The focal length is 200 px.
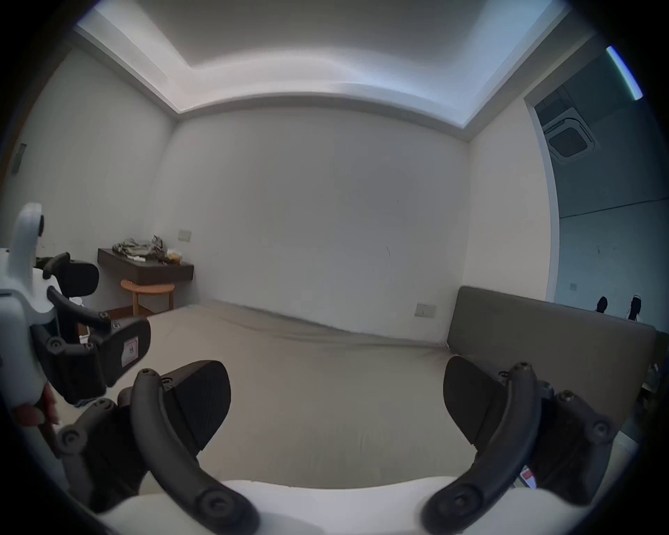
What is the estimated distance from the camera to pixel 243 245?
1.49 metres

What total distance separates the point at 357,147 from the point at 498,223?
123.0cm

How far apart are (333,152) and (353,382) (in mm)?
1588

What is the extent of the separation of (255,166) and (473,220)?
1892 millimetres

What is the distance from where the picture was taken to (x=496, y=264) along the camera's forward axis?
3.413 feet

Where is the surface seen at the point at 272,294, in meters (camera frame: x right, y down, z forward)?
(-0.482, 0.203, 1.489)

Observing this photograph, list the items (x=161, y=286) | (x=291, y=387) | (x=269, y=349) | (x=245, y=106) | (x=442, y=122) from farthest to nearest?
(x=245, y=106) → (x=442, y=122) → (x=161, y=286) → (x=269, y=349) → (x=291, y=387)

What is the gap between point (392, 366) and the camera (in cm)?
97.0

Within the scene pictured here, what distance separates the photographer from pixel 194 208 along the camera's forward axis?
149.7 cm

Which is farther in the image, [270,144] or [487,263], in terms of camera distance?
[270,144]

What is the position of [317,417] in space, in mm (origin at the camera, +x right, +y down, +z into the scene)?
(-54, 487, 530)

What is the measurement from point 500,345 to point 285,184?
183.7 centimetres

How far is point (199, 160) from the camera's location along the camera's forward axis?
1477 mm

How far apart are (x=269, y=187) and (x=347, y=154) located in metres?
0.69

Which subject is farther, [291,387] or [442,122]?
[442,122]

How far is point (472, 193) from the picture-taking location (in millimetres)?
1380

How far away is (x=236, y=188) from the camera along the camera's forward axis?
147.3cm

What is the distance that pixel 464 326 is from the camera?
1194mm

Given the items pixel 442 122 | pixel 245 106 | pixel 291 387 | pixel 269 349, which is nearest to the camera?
pixel 291 387

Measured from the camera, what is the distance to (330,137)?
4.699 feet

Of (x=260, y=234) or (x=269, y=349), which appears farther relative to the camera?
(x=260, y=234)

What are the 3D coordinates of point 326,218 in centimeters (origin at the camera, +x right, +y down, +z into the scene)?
(-5.6, -37.4, 145.6)

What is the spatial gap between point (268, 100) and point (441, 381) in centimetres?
250.9
